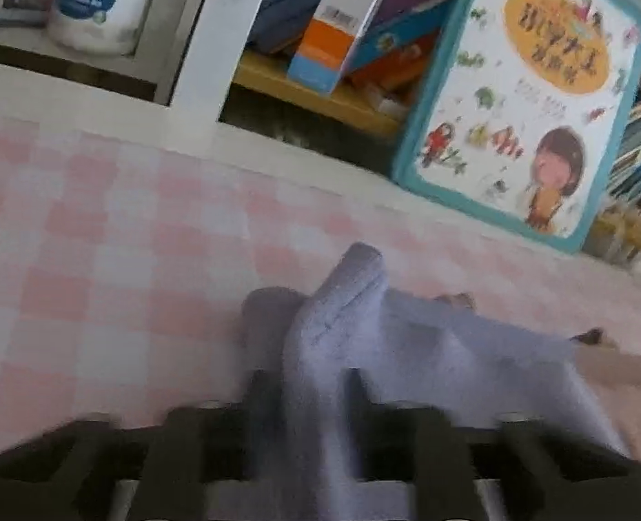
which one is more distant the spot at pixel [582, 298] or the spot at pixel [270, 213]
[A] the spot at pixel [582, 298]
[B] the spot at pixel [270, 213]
A
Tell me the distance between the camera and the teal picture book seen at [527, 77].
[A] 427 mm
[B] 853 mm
A
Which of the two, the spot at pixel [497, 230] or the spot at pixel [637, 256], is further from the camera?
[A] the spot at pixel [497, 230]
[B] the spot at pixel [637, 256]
B
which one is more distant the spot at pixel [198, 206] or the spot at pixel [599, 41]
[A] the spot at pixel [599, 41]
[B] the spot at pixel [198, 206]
A
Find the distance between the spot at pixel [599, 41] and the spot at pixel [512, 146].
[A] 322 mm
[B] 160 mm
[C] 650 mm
B
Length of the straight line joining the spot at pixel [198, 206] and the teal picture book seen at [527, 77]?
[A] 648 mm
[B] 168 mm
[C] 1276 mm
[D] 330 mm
D
